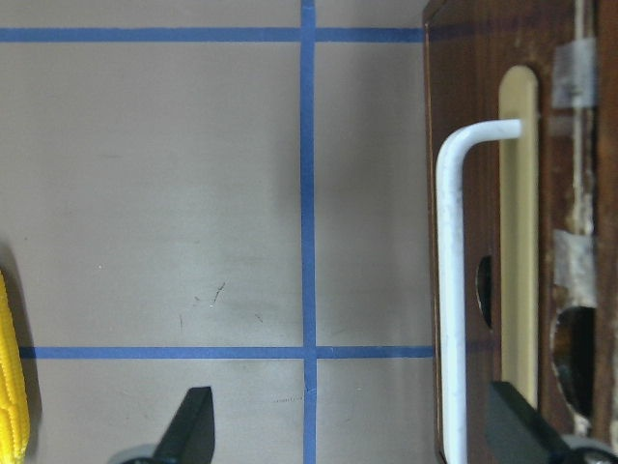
What left-right shift would put the TCP in line with the white handle at pixel [447, 289]? 45 mm right.
I want to know how far the white handle at pixel [447, 289] is from the camera. 191 mm.
To line the tool tip up with the white handle at pixel [447, 289], do you move up or down in the image? Up.
